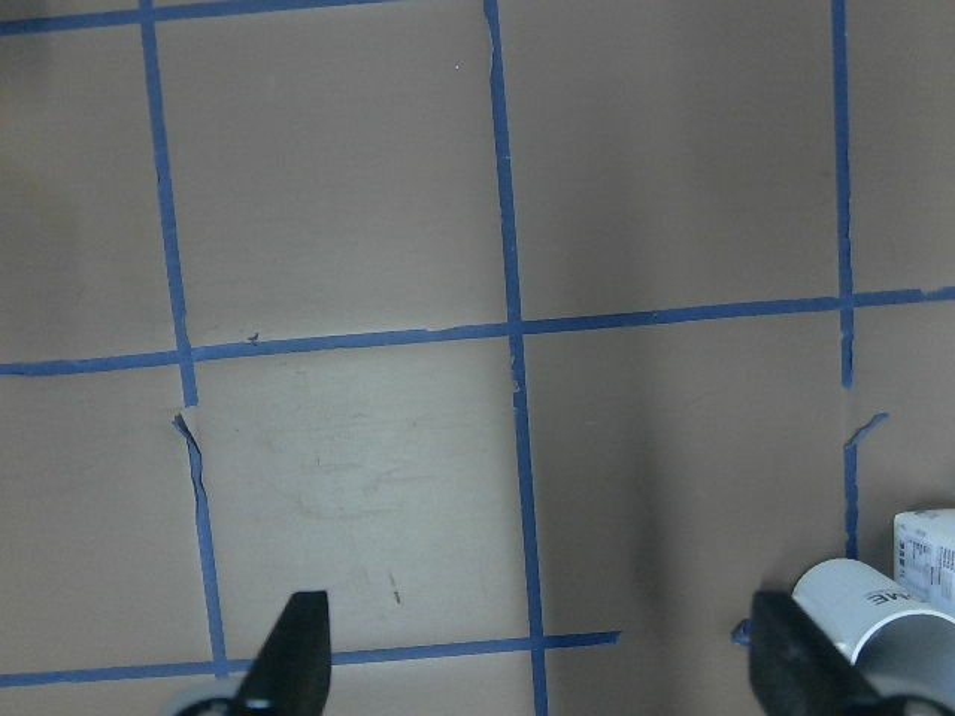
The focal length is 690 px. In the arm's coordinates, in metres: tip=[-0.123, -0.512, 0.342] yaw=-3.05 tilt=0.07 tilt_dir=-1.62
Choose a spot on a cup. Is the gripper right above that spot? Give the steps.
Cup: at (881, 618)
Going straight down, the gripper lands at: (497, 418)
Offset right in the picture ≈ 0.235 m
Offset up in the picture ≈ -0.119 m
Picture right, in the arm's axes = (cos(yaw), sin(yaw)) = (cos(-3.05), sin(-3.05)) = (-0.996, -0.091)
Picture up, in the arm's axes = (-sin(yaw), cos(yaw)) = (0.091, -0.996)
Move = offset right · picture right + offset up · picture up = 0.235 · (-0.996, -0.091) + (-0.119) · (0.091, -0.996) = (-0.245, 0.097) m
Target = tip + move = (-0.123, -0.512) + (-0.245, 0.097) = (-0.368, -0.415) m
Distance to move = √((-0.245)² + 0.097²) = 0.264 m
Lined up (within 0.02 m)? 0.264 ≥ 0.02, so no
